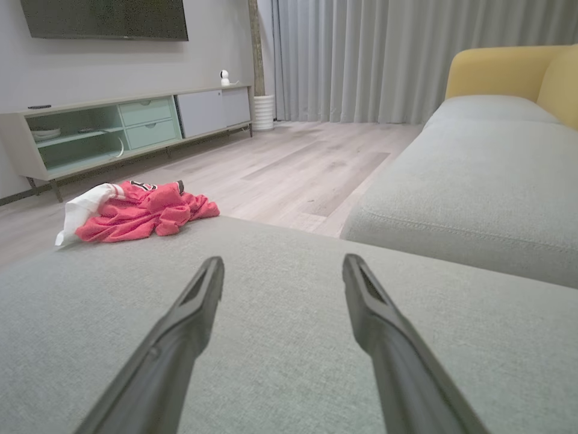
1. Estimate how far from the lens the spot at pixel [339, 130] is. (in feet)
10.8 feet.
2. Estimate how far from the lens the spot at pixel [340, 311] is. (in feet)
0.8 feet.
3. Estimate how far from the lens the spot at pixel [324, 86] is. (in feet)
12.5 feet.
4. Estimate how far from the lens the spot at pixel [206, 138] is. (in feet)
10.6 feet.
5. Estimate how far from the lens the spot at pixel [2, 367] is. (in feet)
0.7 feet.
6. Estimate how far from the lens the spot at pixel [150, 134] is. (in feet)
7.1 feet.
7. Give me the range from the camera to the spot at pixel [413, 41]. (in feet)
10.4 feet.
